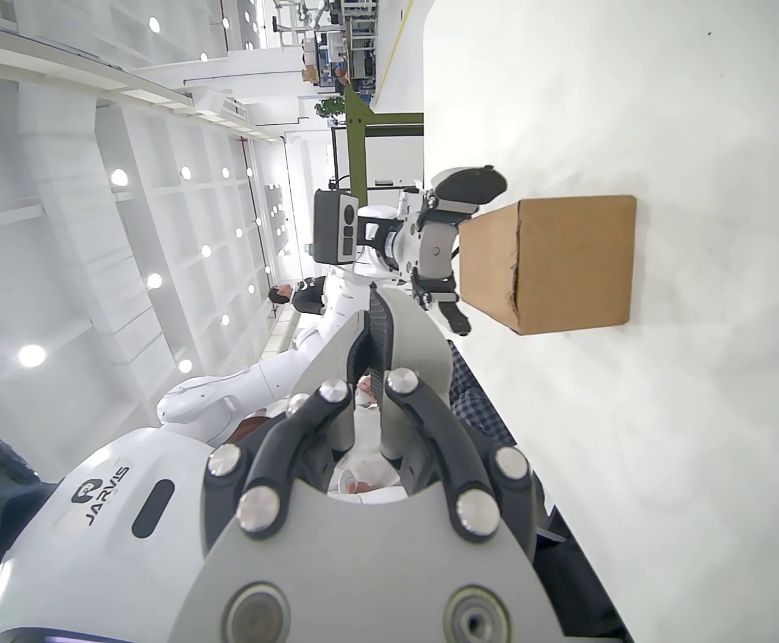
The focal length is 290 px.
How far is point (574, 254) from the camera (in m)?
0.174
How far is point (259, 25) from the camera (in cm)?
489.6
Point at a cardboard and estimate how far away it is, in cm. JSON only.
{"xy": [539, 264], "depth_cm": 17.4}
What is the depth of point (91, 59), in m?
2.756
